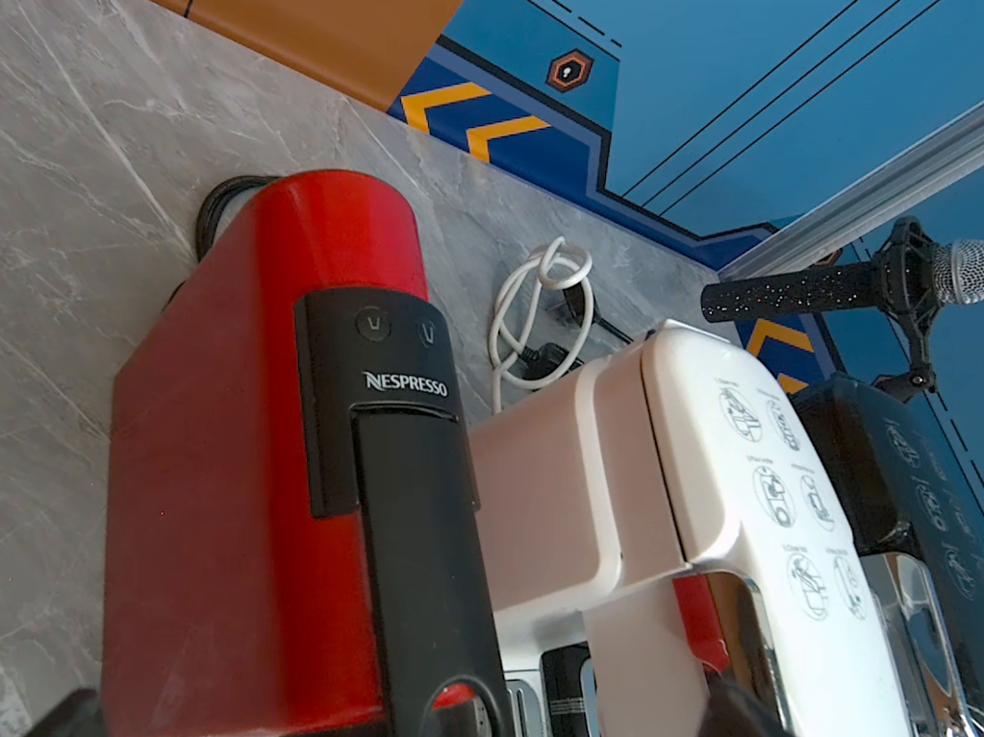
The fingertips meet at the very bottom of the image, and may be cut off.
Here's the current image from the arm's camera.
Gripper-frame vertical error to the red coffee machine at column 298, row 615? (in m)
Down 0.064 meters.
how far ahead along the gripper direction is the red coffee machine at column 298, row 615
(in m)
0.077 meters.
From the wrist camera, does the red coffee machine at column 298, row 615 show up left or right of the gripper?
Left.
